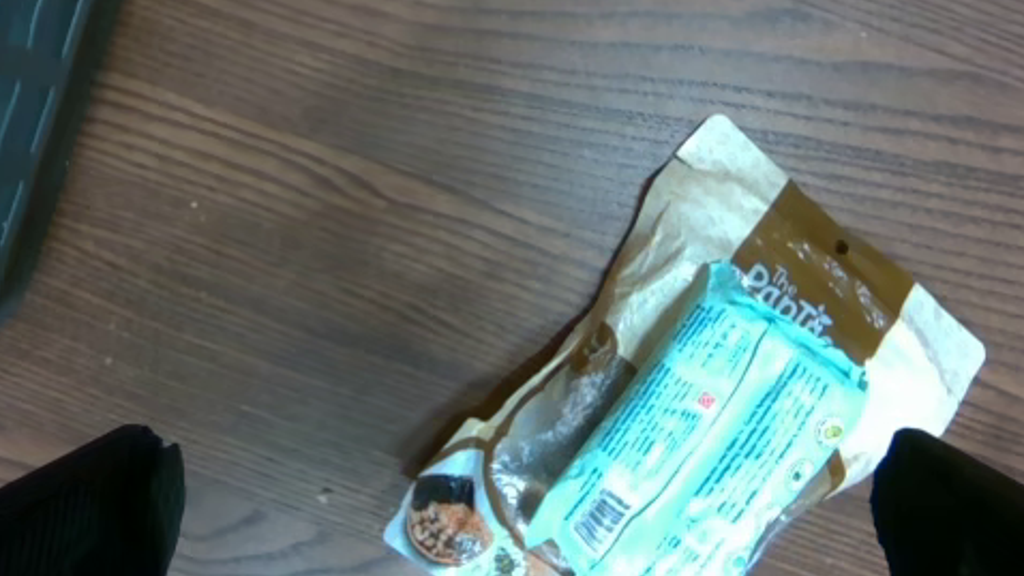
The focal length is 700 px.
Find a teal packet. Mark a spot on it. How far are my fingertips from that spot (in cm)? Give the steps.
Where the fingertips would meet: at (496, 468), depth ~ 9.5 cm
Teal packet: at (727, 425), depth ~ 25.2 cm
Ahead = object depth - fingertip depth = 25.2 - 9.5 = 15.7 cm
Right of the fingertips ~ 8.2 cm
Down from the fingertips ~ 4.0 cm
Total distance = sqrt(ahead**2 + right**2 + down**2) = sqrt(15.7**2 + 8.2**2 + 4.0**2) = 18.2 cm
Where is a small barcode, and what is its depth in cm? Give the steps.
Position in the image: (598, 523)
Edge pixels: (585, 544), (616, 497)
Size in the image = sqrt((616 - 585)**2 + (544 - 497)**2) = 56 px
Real size ~ 2.1 cm
Distance = focal length * real size / size in the image = 700 * 2.1 / 56 = 26.2 cm
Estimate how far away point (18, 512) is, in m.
0.069
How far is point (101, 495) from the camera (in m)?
0.080
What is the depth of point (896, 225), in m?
0.302
